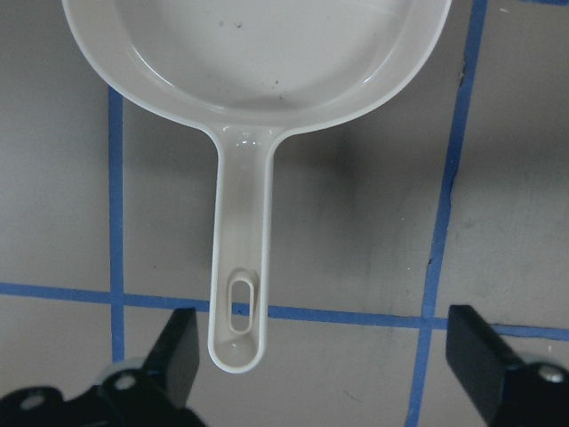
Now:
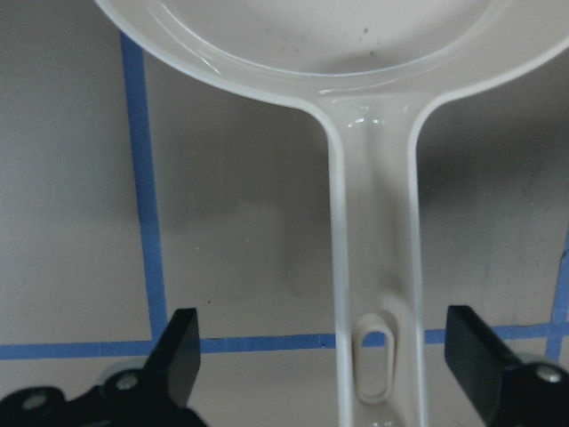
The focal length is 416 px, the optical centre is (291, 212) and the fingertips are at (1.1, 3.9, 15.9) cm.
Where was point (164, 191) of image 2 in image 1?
[128, 181]
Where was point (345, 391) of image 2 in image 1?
[211, 317]
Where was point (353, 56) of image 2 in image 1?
[267, 99]
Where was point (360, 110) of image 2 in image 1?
[243, 135]
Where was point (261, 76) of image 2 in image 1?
[194, 107]
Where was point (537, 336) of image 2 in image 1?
[410, 326]
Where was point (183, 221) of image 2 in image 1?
[140, 205]
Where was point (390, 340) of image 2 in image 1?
[251, 289]
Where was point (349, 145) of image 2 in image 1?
[235, 156]
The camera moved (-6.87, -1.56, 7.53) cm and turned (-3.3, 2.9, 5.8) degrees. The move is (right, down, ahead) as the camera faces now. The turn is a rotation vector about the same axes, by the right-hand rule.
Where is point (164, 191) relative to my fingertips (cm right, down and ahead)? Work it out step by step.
In image 1: (128, 181)
Lens distortion: small
With the camera's turn undone = (128, 181) rotated by (3.3, -2.9, -5.8) degrees = (99, 174)
Disparity in x = 99 - 164 = -65 px
Pixels from centre = 99 - 291 = -192 px
Depth = (focal length * move right - pixels from centre * move ahead) / disparity = (416 * (-6.87) - (-192) * 7.53) / (-65) = (-2857.92 - (-1445.76)) / (-65) = -1412.16 / (-65) = 21.7 cm
Right of the camera = (x - centre x) * depth / focal length = (164 - 291) * 21.7 / 416 = -6.6 cm
Down from the camera = (y - centre y) * depth / focal length = (191 - 212) * 21.7 / 416 = -1.1 cm
Offset = (right, down, depth) - fingertips = (-6.6, -1.1, 21.7) - (1.1, 3.9, 15.9) = (-7.7, -5.0, 5.8) cm
Between the fingers? no
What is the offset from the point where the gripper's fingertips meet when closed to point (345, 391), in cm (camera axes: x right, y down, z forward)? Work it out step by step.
In image 1: (211, 317)
Lens distortion: small
With the camera's turn undone = (211, 317) rotated by (3.3, -2.9, -5.8) degrees = (200, 301)
Disparity in x = 200 - 345 = -145 px
Pixels from centre = 200 - 291 = -91 px
Depth = (focal length * move right - pixels from centre * move ahead) / disparity = (416 * (-6.87) - (-91) * 7.53) / (-145) = (-2857.92 - (-685.23)) / (-145) = -2172.69 / (-145) = 15.0 cm
Right of the camera = (x - centre x) * depth / focal length = (345 - 291) * 15.0 / 416 = 1.9 cm
Down from the camera = (y - centre y) * depth / focal length = (391 - 212) * 15.0 / 416 = 6.5 cm
Offset = (right, down, depth) - fingertips = (1.9, 6.5, 15.0) - (1.1, 3.9, 15.9) = (0.8, 2.6, -0.9) cm
Between the fingers? no
